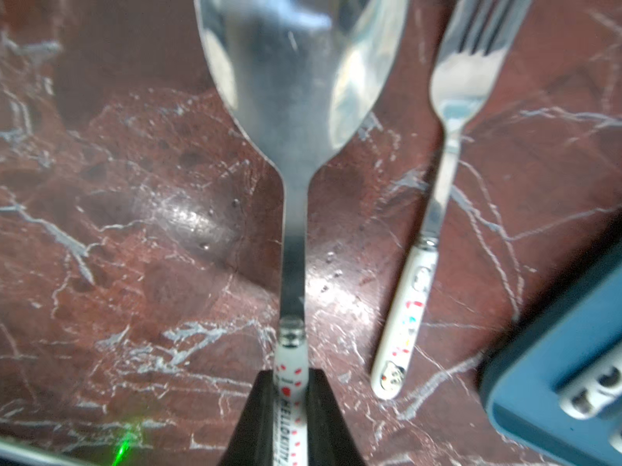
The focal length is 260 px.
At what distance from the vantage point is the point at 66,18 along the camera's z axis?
0.08 metres

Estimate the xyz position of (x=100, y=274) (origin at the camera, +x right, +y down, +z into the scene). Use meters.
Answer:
(-0.093, 0.017, 0.108)

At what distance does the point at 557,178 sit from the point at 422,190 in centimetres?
5.8

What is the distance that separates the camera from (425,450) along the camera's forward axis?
0.18 m

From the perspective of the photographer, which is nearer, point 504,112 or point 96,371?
point 504,112

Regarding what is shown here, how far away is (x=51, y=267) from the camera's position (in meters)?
0.10

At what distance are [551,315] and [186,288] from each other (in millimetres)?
171

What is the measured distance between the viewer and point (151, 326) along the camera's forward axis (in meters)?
0.12

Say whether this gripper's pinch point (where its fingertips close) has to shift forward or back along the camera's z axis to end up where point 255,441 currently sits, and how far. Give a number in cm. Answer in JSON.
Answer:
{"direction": "back", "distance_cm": 3.4}

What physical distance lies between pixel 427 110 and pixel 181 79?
90mm

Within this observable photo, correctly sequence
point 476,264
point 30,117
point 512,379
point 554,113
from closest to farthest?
1. point 30,117
2. point 554,113
3. point 476,264
4. point 512,379

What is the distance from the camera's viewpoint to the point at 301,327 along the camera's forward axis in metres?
0.08

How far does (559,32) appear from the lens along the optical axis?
9.8 centimetres

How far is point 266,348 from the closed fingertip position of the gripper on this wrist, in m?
0.04

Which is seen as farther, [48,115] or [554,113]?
[554,113]

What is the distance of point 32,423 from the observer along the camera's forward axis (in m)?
0.13

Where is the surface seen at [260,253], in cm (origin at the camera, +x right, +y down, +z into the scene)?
(-2.3, 0.9, 11.4)

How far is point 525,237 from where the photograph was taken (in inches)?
5.02

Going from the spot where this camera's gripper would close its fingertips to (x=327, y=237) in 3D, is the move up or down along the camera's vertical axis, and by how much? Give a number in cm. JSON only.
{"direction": "up", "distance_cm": 4.8}

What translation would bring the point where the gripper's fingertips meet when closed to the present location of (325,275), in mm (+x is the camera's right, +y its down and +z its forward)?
(14, -31, 27)

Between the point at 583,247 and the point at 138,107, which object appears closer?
the point at 138,107

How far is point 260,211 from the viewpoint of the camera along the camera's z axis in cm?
10.7

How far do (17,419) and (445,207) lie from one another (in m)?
0.24

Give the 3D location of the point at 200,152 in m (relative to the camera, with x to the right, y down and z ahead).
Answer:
(-0.043, -0.029, 0.096)

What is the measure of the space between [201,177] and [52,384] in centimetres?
13.6

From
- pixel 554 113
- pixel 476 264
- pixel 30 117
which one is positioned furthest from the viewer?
pixel 476 264

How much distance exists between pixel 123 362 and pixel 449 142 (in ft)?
0.58
